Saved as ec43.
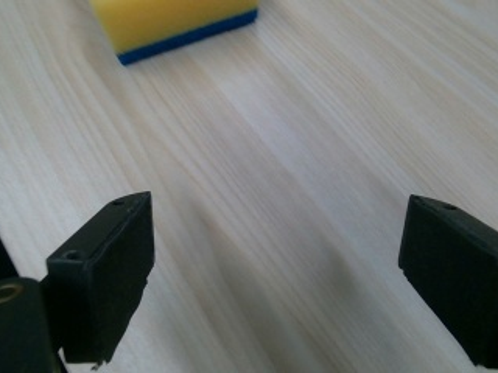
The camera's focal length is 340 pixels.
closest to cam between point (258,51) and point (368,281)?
point (368,281)
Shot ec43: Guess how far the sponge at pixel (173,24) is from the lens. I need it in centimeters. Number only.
14.2
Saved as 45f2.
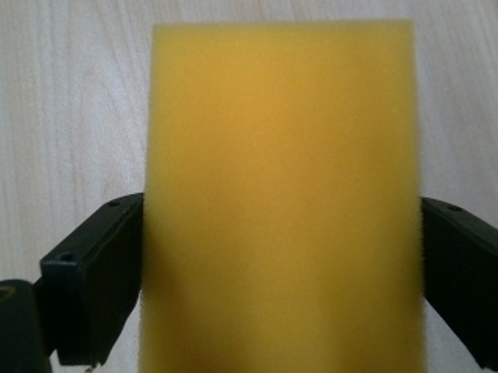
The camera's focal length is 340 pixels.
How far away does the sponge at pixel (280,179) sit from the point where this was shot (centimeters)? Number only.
7.3
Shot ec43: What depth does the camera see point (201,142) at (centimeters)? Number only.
14.3
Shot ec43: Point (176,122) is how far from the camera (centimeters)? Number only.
14.6
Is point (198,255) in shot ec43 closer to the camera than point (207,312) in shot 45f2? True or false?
False.
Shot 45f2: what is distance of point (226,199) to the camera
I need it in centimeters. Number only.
7.4
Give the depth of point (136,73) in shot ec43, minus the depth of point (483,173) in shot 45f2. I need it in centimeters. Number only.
3.6
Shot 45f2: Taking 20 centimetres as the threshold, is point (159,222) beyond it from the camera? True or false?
False.
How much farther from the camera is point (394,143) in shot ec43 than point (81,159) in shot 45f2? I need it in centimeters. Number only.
2.1
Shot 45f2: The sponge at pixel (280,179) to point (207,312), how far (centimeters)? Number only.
3.3
